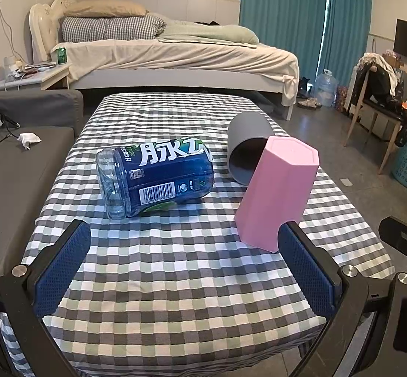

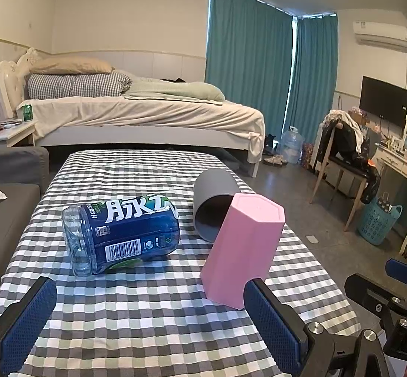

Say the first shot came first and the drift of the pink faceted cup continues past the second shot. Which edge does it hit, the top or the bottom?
the bottom
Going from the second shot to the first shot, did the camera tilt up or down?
down
